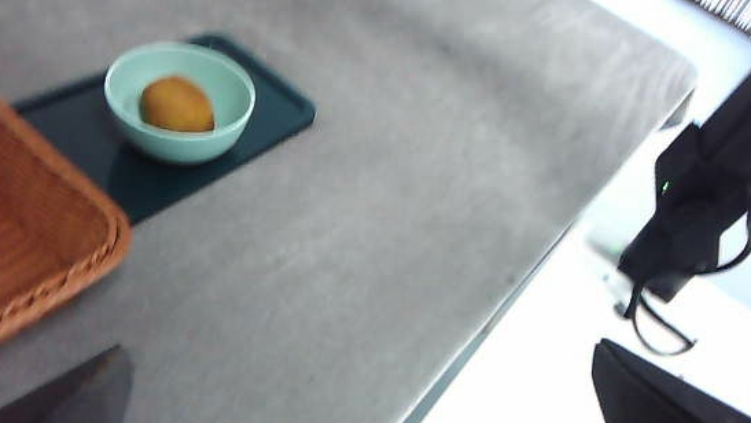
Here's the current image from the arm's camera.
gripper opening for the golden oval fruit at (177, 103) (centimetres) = 6
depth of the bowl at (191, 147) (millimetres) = 519
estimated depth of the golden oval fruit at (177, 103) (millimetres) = 531
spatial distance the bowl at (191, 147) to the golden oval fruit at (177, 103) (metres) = 0.04
